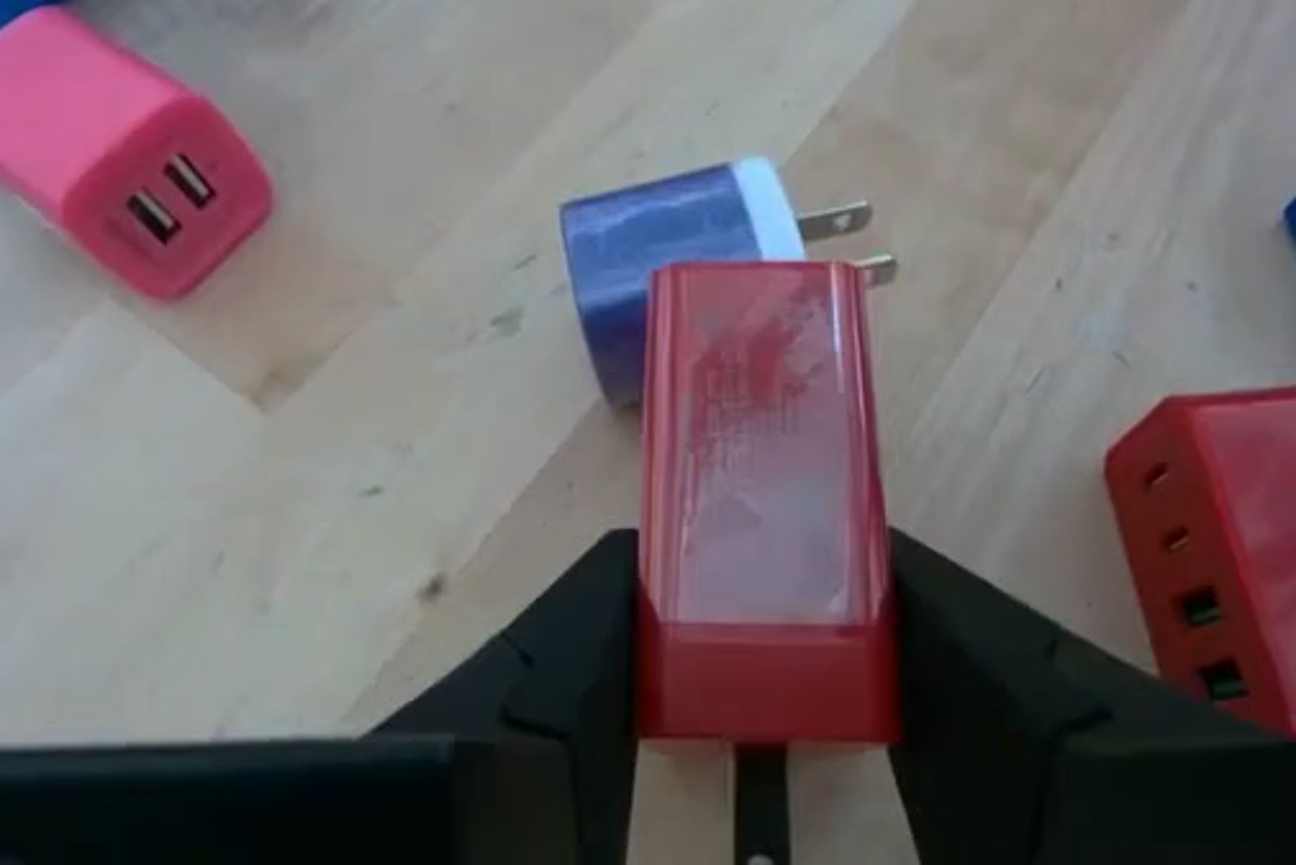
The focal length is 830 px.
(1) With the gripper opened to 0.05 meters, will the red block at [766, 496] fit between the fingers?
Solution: yes
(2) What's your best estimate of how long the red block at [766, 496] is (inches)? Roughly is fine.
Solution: I make the red block at [766, 496] about 2 inches.
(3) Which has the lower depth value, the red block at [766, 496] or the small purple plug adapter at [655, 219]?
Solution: That's the red block.
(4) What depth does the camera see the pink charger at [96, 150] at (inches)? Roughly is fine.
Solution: Its depth is about 5 inches.
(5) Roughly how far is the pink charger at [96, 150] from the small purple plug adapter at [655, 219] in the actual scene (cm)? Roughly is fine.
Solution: That's roughly 9 centimeters.
